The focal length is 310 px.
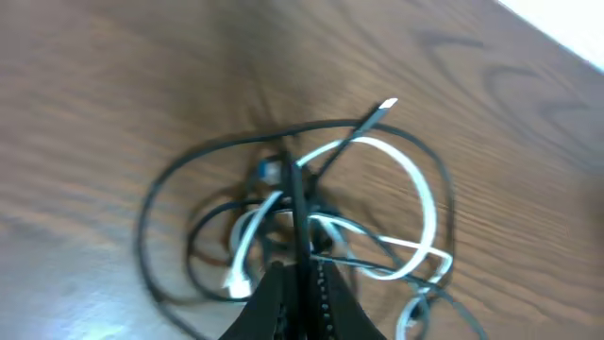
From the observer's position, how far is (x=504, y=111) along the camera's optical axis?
34.8 cm

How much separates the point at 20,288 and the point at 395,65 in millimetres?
323

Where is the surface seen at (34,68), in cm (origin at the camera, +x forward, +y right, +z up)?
(18.4, -16.4, 6.2)

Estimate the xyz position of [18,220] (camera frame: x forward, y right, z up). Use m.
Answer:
(0.176, -0.166, -0.029)

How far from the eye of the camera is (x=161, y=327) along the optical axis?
0.200 metres

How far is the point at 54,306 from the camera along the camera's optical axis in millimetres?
180

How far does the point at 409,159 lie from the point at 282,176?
12.7 cm

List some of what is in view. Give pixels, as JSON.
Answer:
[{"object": "white cable", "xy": [421, 189]}, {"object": "black cable", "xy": [179, 161]}]

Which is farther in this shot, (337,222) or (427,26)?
(427,26)

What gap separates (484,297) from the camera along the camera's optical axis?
1.028ft

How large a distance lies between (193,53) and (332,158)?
0.133 metres

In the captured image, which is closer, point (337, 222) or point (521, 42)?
point (337, 222)

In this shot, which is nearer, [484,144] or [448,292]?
[448,292]

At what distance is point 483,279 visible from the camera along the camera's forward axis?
0.315 metres

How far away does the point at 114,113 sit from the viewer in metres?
0.199

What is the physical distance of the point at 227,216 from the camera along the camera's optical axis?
8.73 inches

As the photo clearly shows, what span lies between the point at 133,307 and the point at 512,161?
392 millimetres

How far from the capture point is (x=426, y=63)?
30.7 centimetres
